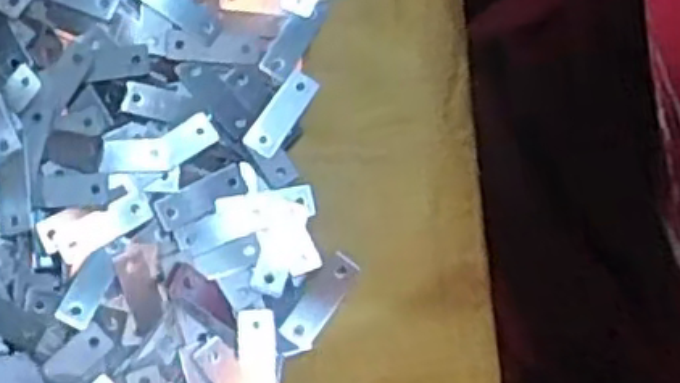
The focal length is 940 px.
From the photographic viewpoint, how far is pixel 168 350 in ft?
1.070

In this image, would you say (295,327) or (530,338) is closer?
(295,327)

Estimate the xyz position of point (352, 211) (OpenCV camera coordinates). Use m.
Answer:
(0.004, 0.007, 0.347)

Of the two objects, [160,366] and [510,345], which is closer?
[160,366]

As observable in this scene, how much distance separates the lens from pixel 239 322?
33.5cm

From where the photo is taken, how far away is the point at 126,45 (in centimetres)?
34.0

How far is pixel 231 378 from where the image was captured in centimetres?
33.0

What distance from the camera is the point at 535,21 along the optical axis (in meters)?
0.487

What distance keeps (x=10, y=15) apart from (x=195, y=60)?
7.1 centimetres

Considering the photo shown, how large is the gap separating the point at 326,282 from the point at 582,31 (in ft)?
0.735

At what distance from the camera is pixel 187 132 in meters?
0.341

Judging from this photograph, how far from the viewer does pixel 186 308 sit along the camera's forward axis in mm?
331

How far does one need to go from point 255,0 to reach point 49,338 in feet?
0.485

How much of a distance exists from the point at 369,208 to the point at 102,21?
0.121m

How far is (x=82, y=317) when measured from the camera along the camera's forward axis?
0.317 meters

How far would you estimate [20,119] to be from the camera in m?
0.329

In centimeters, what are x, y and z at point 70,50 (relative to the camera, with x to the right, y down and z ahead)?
(-9.9, -5.2, 33.5)

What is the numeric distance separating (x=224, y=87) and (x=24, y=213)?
0.087 metres

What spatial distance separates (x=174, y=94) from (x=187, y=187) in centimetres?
3.5

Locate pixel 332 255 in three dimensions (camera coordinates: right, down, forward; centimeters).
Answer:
(-0.3, 2.3, 34.3)

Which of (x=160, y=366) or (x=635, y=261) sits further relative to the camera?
(x=635, y=261)
